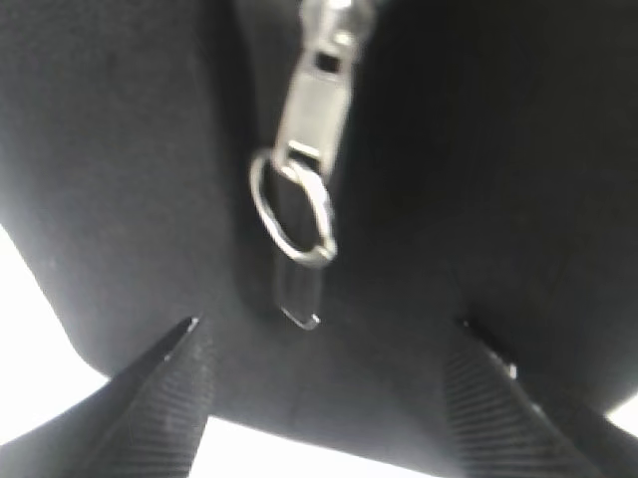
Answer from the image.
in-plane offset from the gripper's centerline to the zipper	5 millimeters to the left, 48 millimeters up.
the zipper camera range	101 millimeters.
